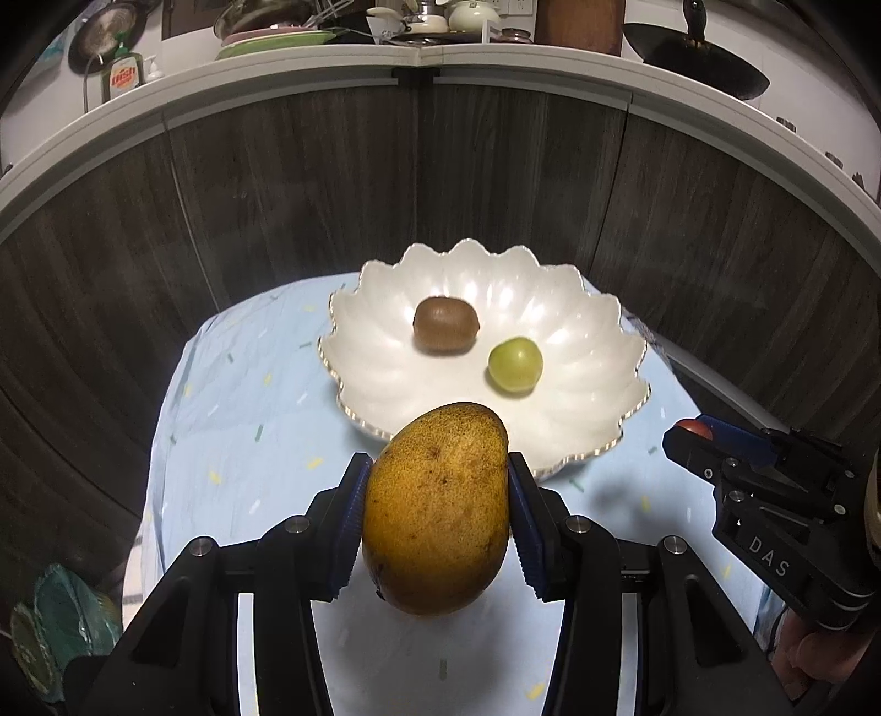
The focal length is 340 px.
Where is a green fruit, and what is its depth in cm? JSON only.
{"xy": [515, 361], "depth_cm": 27.3}
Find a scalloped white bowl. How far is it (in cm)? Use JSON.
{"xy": [588, 386], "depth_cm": 29.4}
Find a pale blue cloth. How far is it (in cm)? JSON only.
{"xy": [252, 431], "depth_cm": 26.6}
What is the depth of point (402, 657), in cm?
15.7
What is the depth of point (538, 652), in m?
0.16
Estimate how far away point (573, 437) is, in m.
0.25
